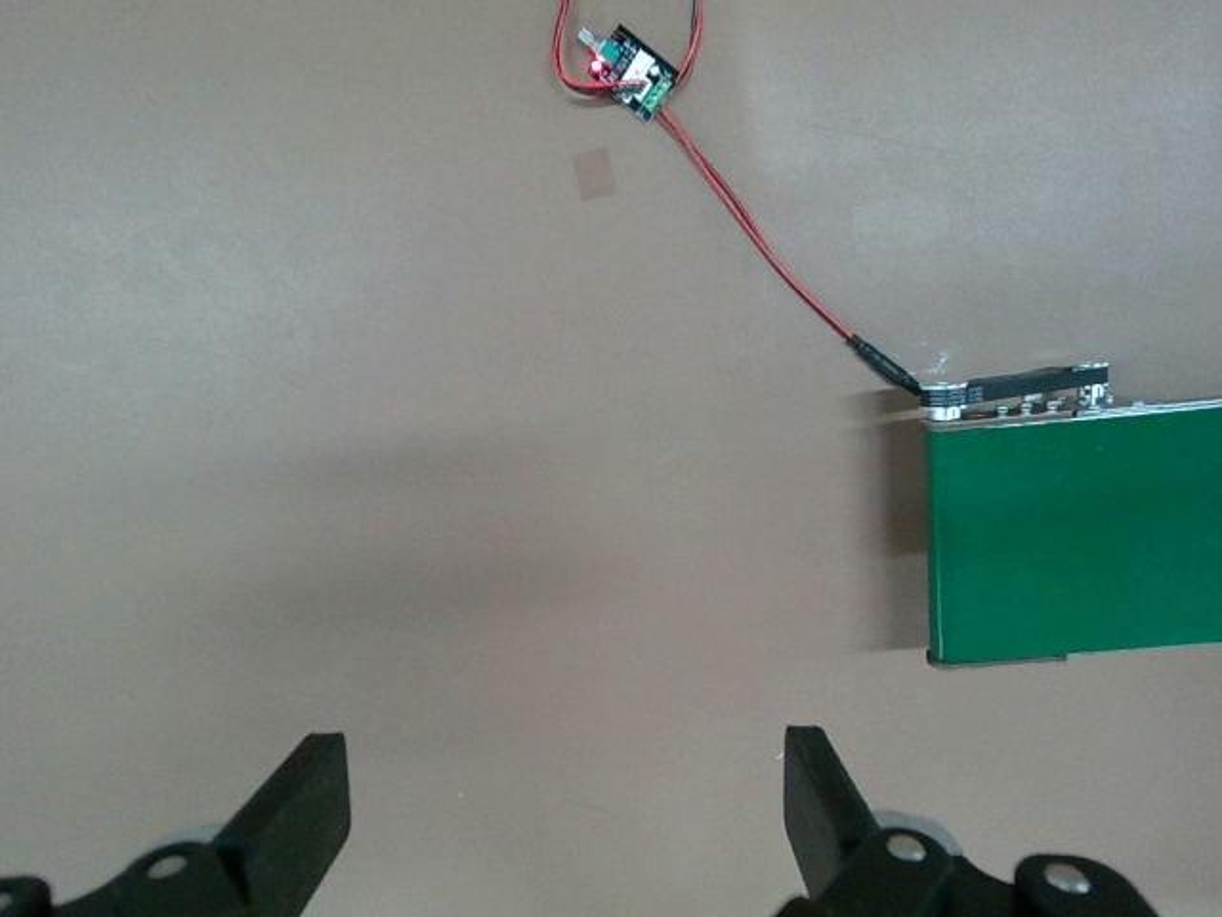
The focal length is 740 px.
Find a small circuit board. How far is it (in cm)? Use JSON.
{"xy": [625, 58], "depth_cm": 45.6}
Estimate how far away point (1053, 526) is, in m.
0.443
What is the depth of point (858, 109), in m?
0.462
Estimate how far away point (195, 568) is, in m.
0.550
